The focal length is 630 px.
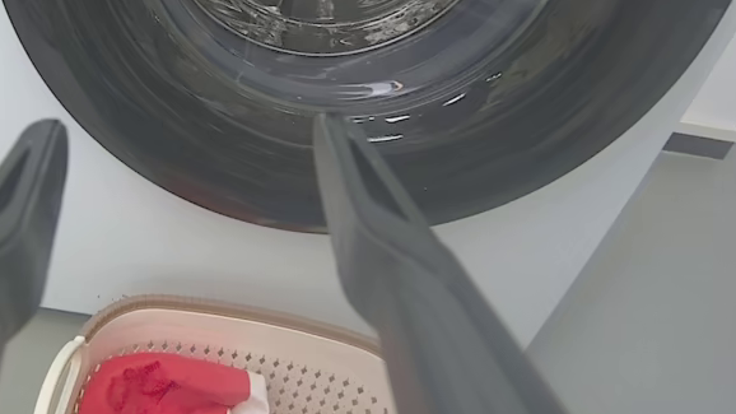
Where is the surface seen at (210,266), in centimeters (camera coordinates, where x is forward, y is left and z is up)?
(60.9, 15.2, -6.0)

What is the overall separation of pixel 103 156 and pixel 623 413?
65.7 centimetres

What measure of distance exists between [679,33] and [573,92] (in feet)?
0.245

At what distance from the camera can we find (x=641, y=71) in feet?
1.545

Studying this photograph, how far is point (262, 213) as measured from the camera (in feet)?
1.688

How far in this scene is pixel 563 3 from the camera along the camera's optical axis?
0.457 metres

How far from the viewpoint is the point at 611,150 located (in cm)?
57.2

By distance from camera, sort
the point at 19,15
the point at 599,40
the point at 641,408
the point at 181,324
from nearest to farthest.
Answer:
1. the point at 19,15
2. the point at 599,40
3. the point at 181,324
4. the point at 641,408

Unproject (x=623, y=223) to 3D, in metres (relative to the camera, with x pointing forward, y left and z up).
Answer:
(1.125, -0.395, -0.020)

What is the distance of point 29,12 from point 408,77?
301mm

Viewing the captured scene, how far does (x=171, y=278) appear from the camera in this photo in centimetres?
61.6

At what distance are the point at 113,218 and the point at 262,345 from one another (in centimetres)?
17.7

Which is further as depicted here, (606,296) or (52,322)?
(606,296)

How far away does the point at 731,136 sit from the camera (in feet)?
4.532

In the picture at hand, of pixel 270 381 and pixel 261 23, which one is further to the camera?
pixel 270 381

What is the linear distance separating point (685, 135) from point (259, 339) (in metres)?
1.072

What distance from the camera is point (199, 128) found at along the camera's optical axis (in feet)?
1.536

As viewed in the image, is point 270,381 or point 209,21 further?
point 270,381

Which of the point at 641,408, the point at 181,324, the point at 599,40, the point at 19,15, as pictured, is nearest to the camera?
the point at 19,15

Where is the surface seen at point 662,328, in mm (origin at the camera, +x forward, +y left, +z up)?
(967, -380, -154)

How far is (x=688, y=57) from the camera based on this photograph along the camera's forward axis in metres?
0.464

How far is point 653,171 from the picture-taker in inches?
50.58

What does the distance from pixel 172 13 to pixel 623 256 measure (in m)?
0.833
